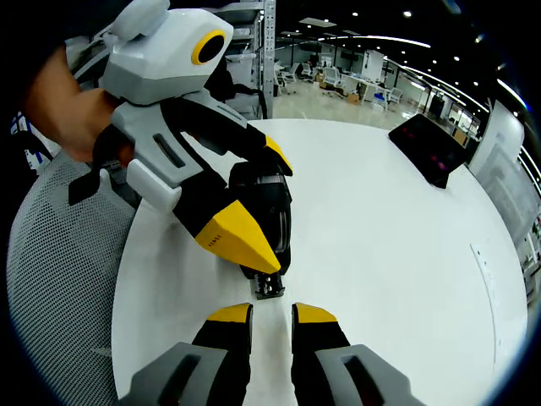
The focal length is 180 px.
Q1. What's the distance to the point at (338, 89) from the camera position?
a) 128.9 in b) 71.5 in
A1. a

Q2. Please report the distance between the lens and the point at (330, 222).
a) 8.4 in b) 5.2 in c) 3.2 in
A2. a

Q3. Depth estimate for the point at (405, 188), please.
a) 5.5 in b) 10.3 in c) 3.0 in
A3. b

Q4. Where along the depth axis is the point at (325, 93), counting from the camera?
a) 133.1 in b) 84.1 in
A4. a

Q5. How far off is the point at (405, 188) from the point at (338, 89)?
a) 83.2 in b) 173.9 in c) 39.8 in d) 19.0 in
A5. b

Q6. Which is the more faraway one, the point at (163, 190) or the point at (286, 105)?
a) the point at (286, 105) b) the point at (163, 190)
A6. a

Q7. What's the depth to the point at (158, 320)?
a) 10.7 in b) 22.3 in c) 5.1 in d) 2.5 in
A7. c

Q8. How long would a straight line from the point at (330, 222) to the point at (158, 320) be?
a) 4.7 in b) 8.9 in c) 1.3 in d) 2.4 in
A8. b

